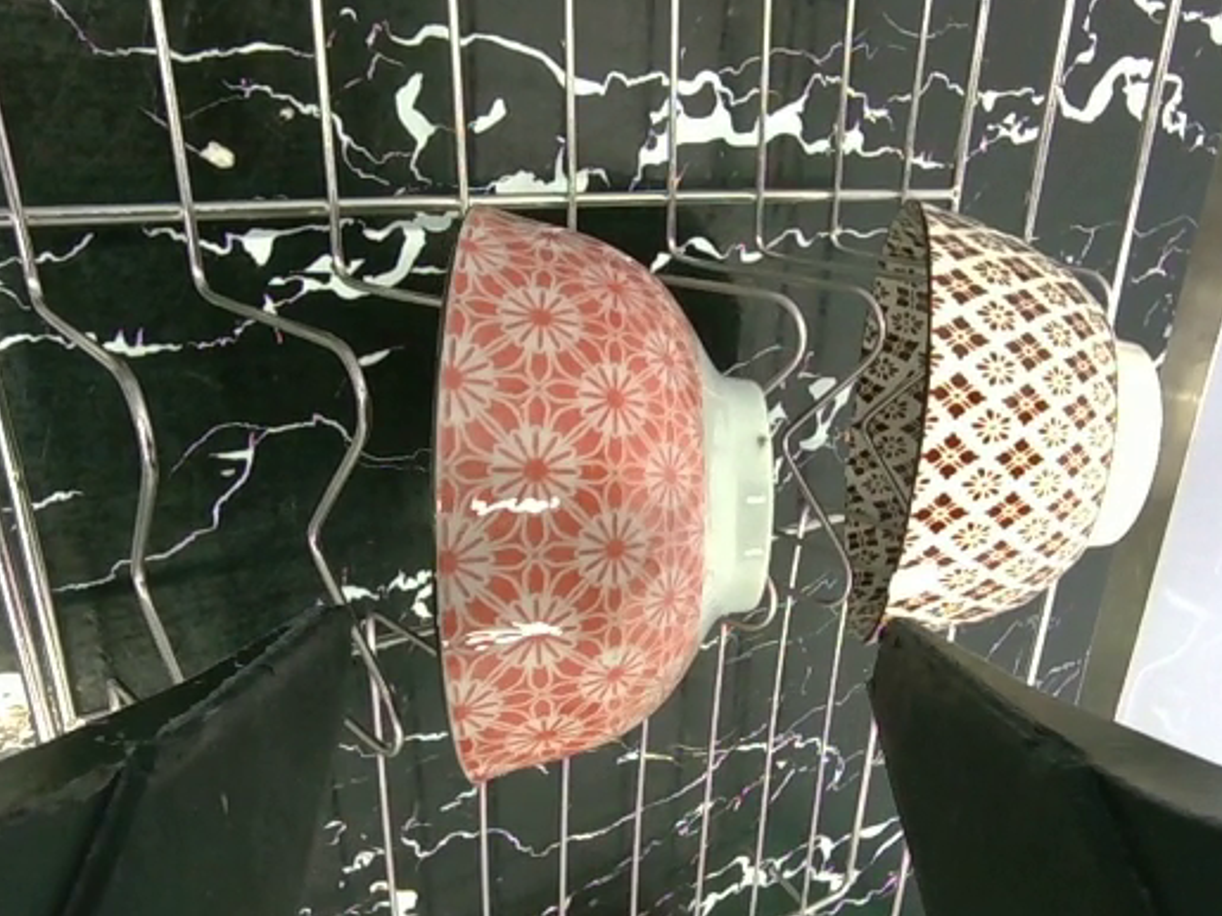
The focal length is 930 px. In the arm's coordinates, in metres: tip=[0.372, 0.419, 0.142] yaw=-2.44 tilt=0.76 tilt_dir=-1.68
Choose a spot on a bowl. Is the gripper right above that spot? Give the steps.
Bowl: at (603, 490)
Spot straight below the gripper: (598, 629)
Offset right in the image ≈ 0.003 m
Offset up in the image ≈ 0.022 m
Image right, in the arm's axes = (cos(yaw), sin(yaw)) = (cos(-2.44), sin(-2.44)) = (-0.764, -0.645)
Image up, in the arm's axes = (-sin(yaw), cos(yaw)) = (0.645, -0.764)
Move = offset right * image right + offset up * image up = 0.003 * (-0.764, -0.645) + 0.022 * (0.645, -0.764) = (0.012, -0.019) m
New position = tip + move = (0.372, 0.419) + (0.012, -0.019) = (0.384, 0.400) m
Length of the move = sqrt(0.012^2 + (-0.019)^2) = 0.022 m
Lined up (within 0.02 m)? 0.022 >= 0.02, so no
